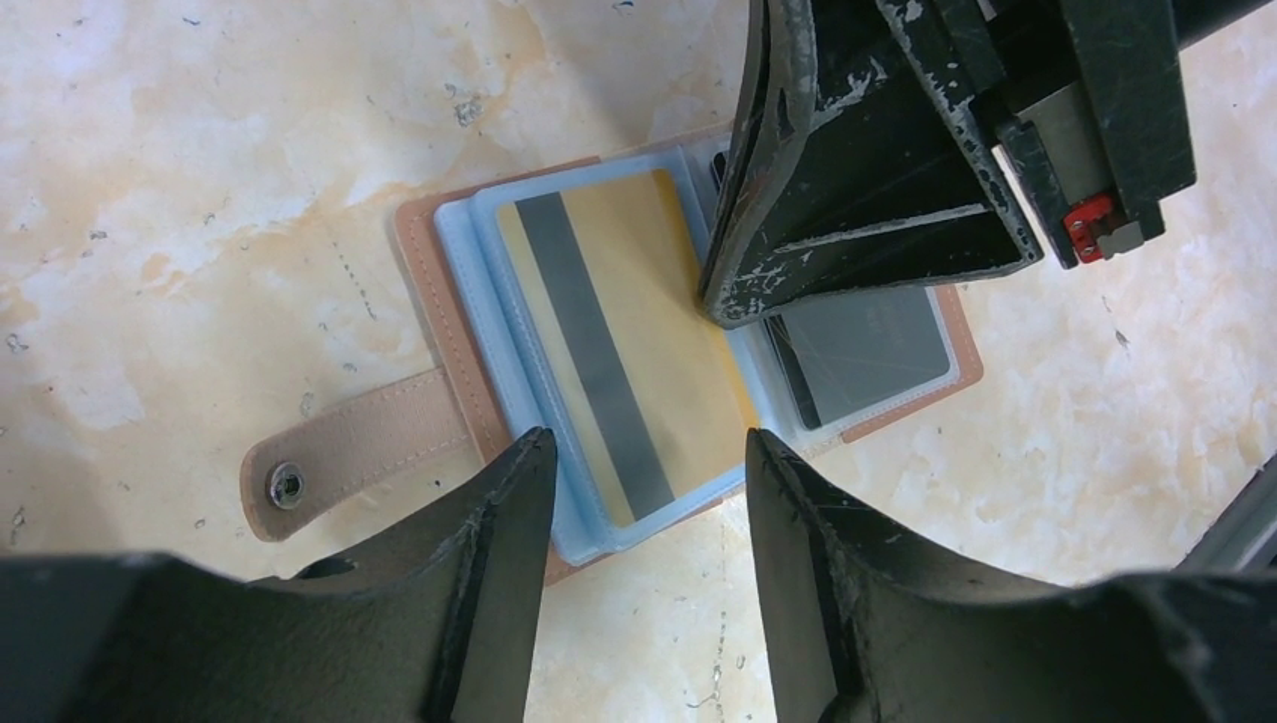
<question>how long is the yellow credit card</question>
<answer>8.4 centimetres end to end.</answer>
<question>How far should the jaws open to grab the yellow credit card?</question>
<answer>I'd put it at 4.3 centimetres.</answer>
